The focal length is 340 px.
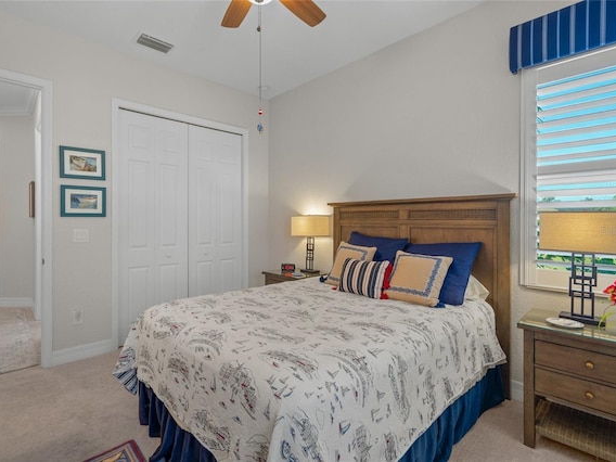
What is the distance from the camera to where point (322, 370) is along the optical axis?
126 centimetres

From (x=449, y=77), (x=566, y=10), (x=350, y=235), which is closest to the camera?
(x=566, y=10)

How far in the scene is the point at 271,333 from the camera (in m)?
1.62

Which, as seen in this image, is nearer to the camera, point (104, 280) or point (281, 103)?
point (104, 280)

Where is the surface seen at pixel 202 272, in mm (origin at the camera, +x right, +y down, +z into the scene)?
(-1272, 500, 4019)

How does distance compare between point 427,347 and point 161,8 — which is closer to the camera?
point 427,347

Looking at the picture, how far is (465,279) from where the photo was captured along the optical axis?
2337mm

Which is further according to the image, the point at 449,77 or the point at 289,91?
the point at 289,91

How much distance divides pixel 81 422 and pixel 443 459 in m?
2.12

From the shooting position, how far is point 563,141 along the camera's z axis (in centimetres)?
233

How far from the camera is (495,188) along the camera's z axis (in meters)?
2.61

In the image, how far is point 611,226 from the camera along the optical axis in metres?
1.81

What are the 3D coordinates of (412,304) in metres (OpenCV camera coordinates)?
(0.68, 0.48, 2.25)

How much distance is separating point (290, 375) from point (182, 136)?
132 inches

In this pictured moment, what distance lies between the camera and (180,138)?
149 inches

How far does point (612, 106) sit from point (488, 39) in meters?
0.97

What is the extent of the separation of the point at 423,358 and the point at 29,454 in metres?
2.14

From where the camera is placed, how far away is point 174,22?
283 centimetres

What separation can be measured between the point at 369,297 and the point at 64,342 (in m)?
2.71

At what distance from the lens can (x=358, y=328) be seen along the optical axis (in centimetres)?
172

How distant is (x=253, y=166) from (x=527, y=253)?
319 cm

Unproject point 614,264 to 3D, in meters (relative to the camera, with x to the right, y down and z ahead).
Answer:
(1.86, 0.20, 2.17)

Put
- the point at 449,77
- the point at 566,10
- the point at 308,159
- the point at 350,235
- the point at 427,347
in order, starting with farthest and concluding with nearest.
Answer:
the point at 308,159 → the point at 350,235 → the point at 449,77 → the point at 566,10 → the point at 427,347
